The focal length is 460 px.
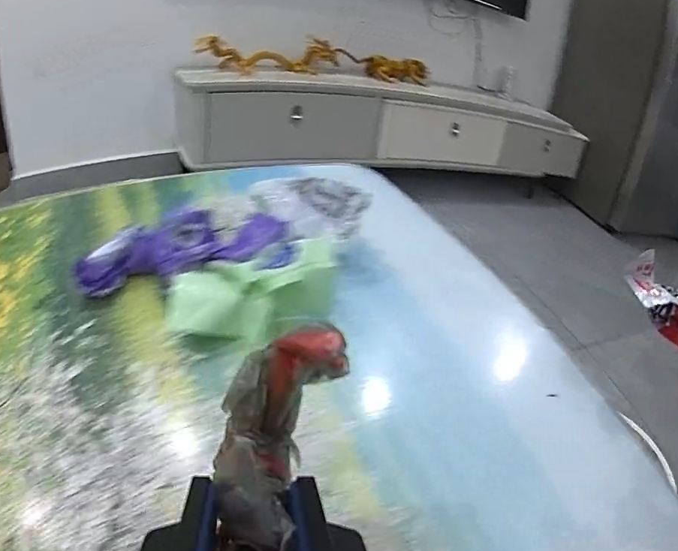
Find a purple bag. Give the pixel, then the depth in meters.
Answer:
(179, 247), 0.290 meters

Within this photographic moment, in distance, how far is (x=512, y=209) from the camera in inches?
74.66

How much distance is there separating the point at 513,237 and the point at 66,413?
65.78 inches

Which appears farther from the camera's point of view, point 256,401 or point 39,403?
point 39,403

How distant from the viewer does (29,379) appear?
21.9 cm

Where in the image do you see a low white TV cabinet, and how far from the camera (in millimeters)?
(381, 123), 1550 millimeters

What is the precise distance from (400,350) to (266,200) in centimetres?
15.2

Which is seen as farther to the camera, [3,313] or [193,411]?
[3,313]

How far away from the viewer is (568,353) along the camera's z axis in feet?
1.066

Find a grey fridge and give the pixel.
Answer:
(637,89)

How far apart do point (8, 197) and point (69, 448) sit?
167.9 centimetres

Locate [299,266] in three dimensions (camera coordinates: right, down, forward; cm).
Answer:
(-2.3, -0.5, 27.6)

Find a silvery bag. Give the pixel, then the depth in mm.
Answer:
(317,198), 352 mm

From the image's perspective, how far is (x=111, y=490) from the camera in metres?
0.176

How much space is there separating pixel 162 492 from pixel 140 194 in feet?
1.053

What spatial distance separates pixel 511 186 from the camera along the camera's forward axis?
216.0cm

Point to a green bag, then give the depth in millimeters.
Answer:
(246,299), 265 millimeters

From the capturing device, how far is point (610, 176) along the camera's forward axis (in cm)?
194.7

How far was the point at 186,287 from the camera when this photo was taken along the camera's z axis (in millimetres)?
265

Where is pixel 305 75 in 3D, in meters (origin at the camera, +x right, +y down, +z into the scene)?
(-0.084, -0.681, 1.457)

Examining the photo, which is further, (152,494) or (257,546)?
(152,494)

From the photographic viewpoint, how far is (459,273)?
38.6 cm
